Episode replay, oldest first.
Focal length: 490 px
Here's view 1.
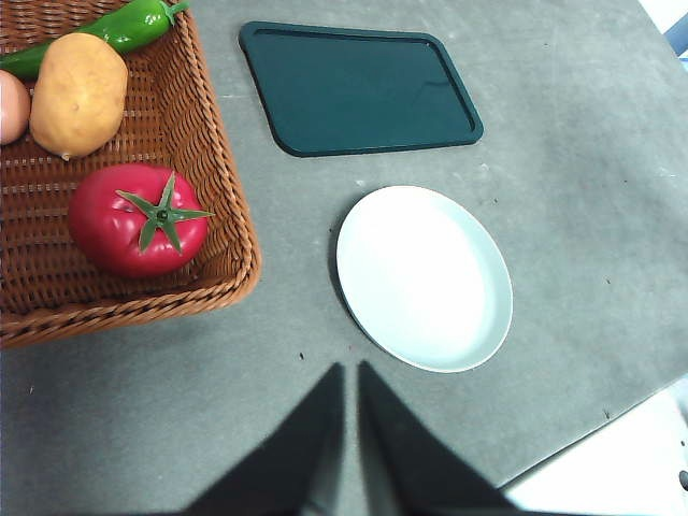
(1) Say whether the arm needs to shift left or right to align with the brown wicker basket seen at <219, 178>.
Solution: left
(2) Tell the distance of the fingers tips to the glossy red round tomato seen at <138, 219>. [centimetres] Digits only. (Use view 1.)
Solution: 23.1
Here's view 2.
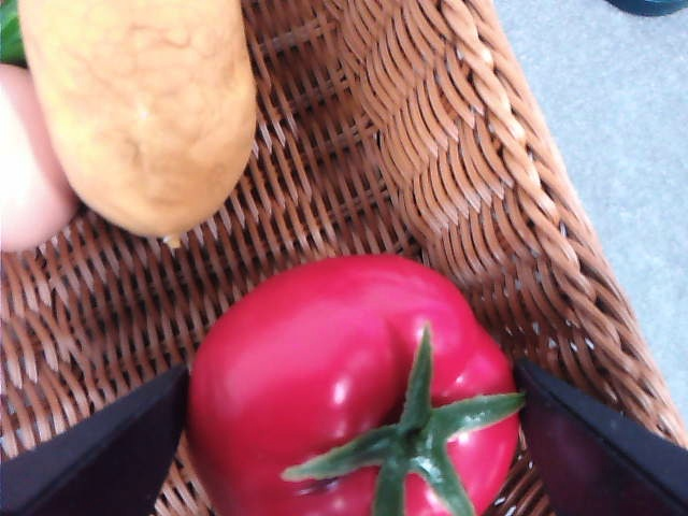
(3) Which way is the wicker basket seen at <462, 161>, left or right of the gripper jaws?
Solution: right
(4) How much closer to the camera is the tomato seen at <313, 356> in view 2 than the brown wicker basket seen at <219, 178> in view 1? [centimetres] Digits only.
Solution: 26.1
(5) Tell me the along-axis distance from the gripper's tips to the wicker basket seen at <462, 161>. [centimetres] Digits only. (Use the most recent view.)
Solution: 3.8
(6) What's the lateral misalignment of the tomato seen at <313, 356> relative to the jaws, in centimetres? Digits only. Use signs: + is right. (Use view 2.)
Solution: -0.9
